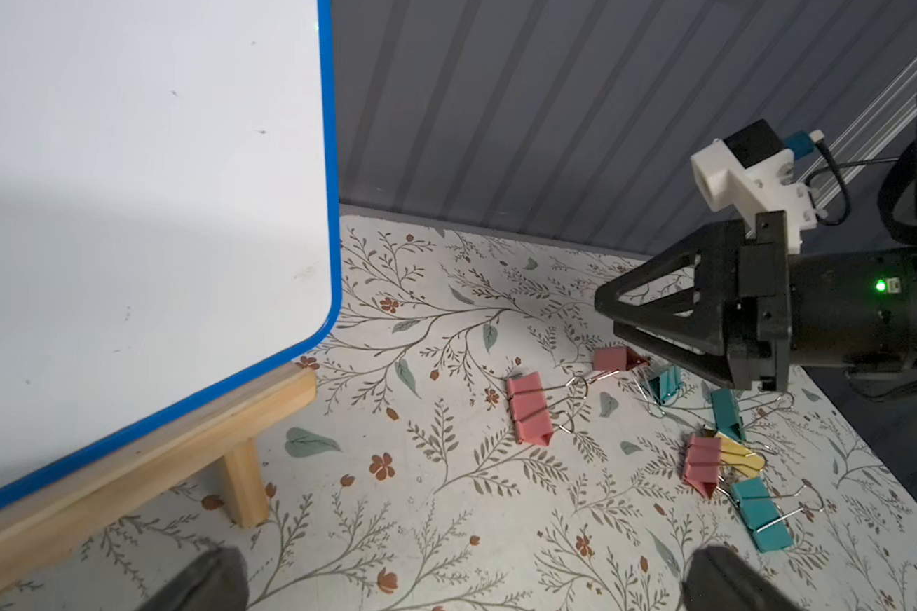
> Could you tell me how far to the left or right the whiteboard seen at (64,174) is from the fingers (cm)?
About 10.7 centimeters left, I think.
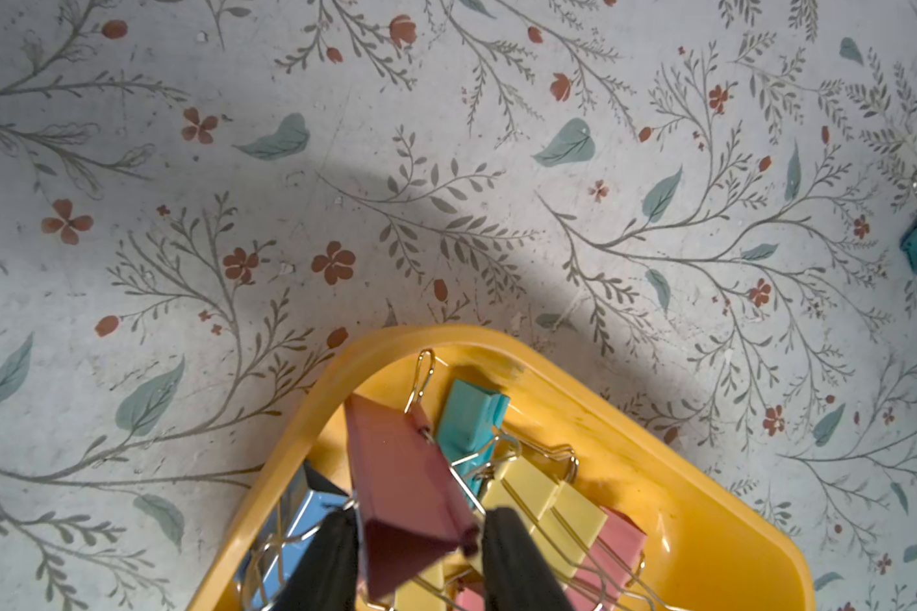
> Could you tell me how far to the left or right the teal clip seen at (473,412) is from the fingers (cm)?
About 2.5 centimeters right, I think.
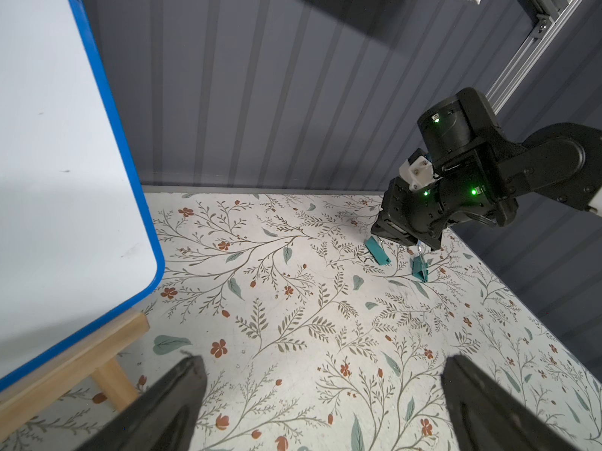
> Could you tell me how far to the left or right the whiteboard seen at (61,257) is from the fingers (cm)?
About 14.3 centimeters left, I think.
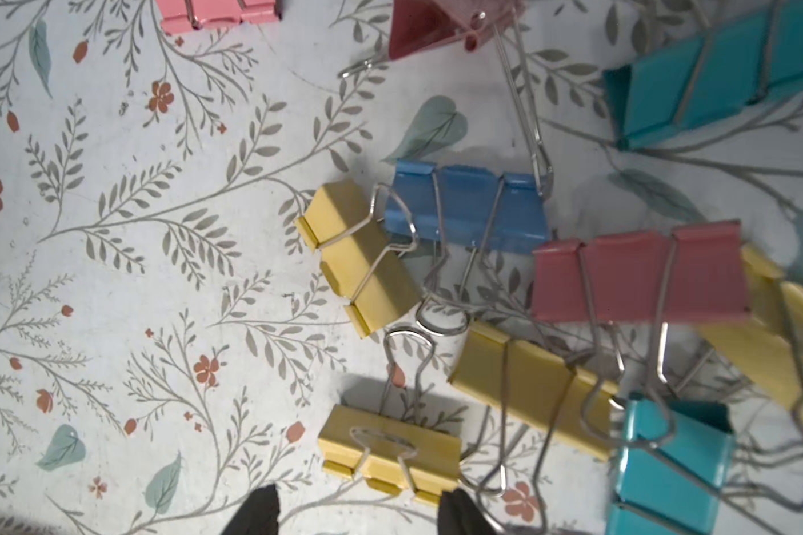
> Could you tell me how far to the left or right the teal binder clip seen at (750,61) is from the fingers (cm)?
About 10.8 centimeters right, I think.
